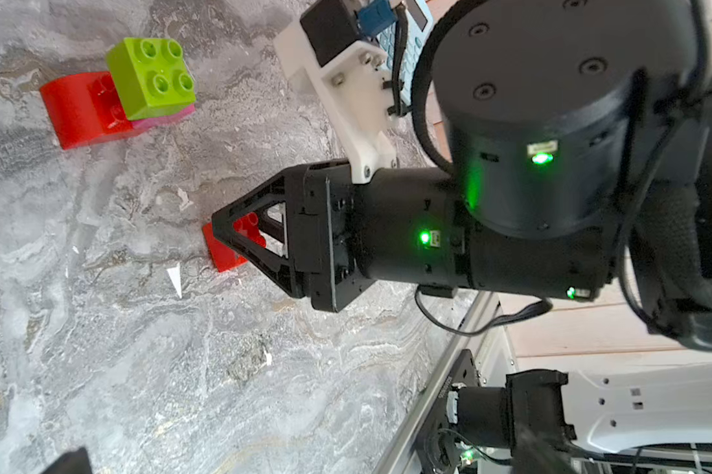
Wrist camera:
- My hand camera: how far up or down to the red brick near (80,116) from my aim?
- Up 0.031 m.
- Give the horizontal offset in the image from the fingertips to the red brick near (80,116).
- Left 0.113 m.
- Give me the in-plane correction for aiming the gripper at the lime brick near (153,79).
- Left 0.071 m; up 0.049 m.
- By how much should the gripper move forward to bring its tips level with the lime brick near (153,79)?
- 0.149 m.
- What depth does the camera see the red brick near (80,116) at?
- 0.222 m.
